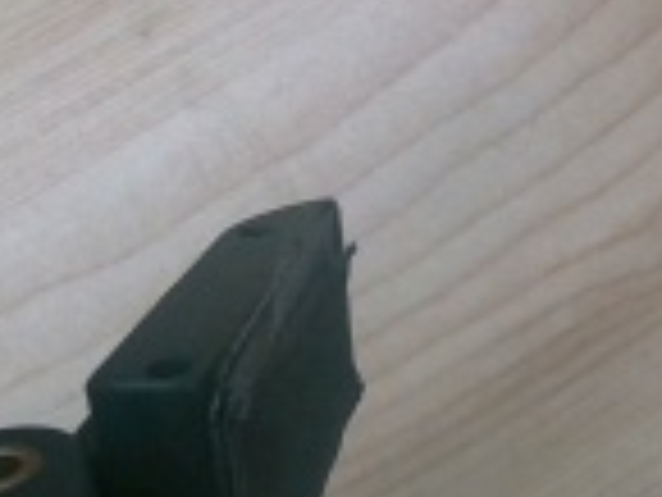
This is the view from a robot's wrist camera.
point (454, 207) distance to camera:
190 mm
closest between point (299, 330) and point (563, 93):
point (299, 330)
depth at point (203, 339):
85 mm
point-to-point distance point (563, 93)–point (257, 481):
128 mm
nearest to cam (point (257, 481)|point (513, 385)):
point (257, 481)
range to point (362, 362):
186 mm
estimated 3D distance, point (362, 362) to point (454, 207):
34 mm
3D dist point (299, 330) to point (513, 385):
92 mm
